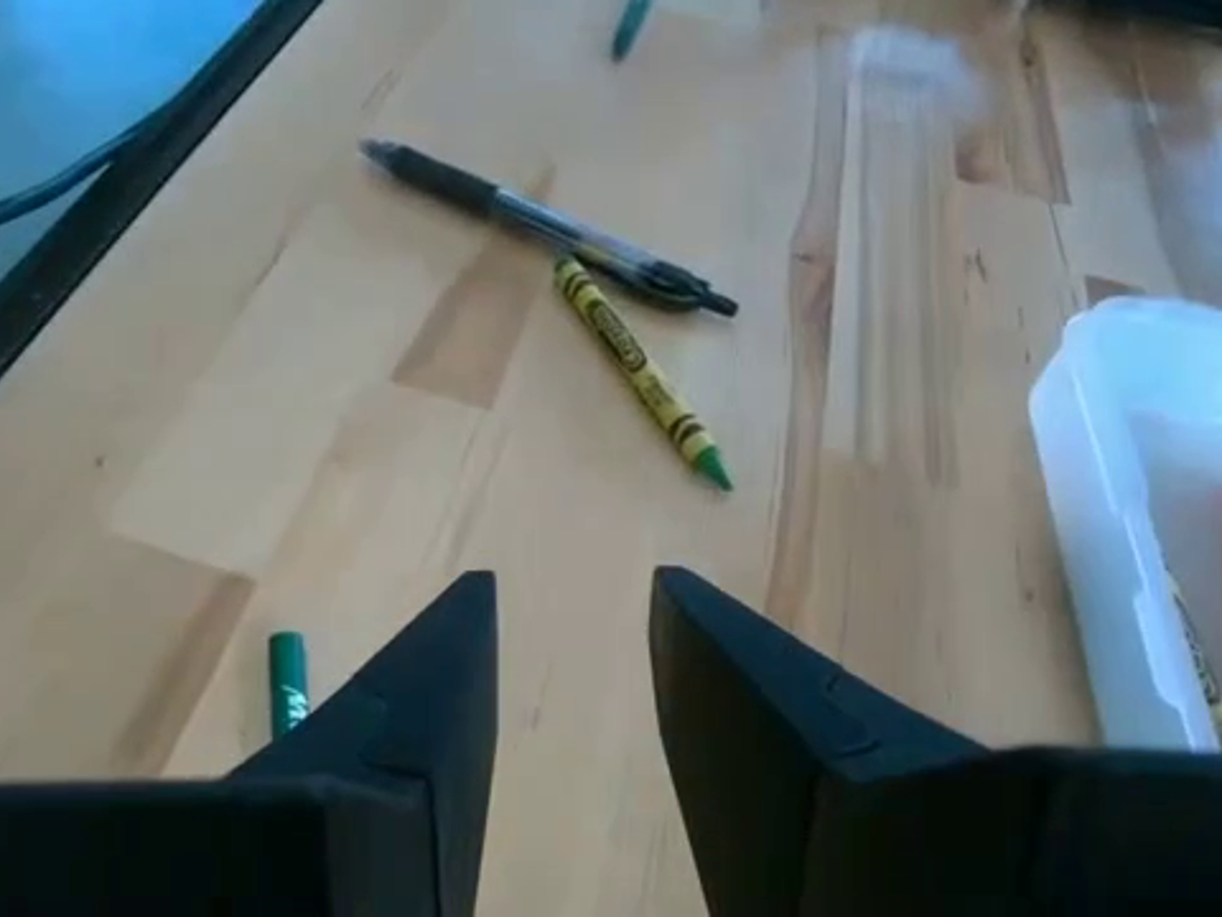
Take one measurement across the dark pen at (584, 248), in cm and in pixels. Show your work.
Physical span ≈ 13.8 cm
Edge pixels: (363, 149), (732, 315)
Apparent span = √((732 - 363)² + (315 - 149)²) = 405 px
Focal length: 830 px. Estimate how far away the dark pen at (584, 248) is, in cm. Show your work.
Depth = focal length × physical span / apparent span = 830 × 13.8 / 405 = 28.3 cm
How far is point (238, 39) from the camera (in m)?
0.328
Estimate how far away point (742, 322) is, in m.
0.262
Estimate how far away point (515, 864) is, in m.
0.167
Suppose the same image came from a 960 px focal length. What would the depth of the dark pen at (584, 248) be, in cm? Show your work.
Depth = focal length × physical span / apparent span = 960 × 13.8 / 405 = 32.7 cm
